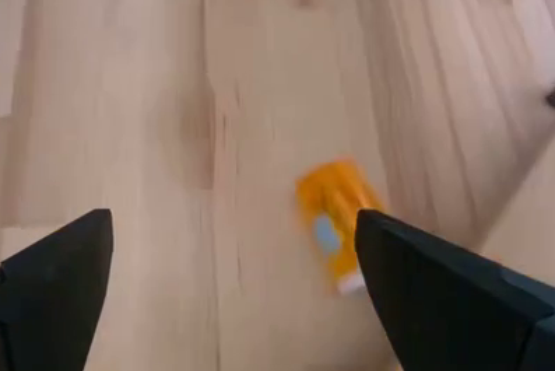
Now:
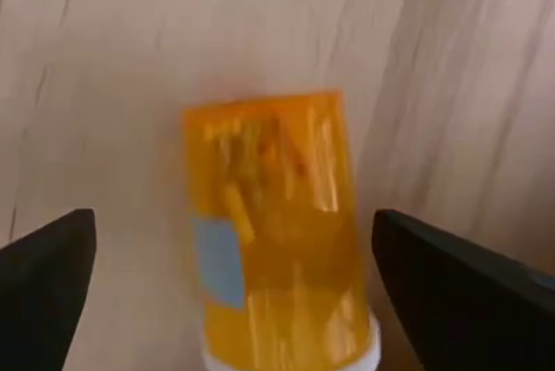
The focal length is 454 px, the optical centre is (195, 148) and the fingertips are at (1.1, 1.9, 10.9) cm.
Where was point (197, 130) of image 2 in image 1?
[303, 192]
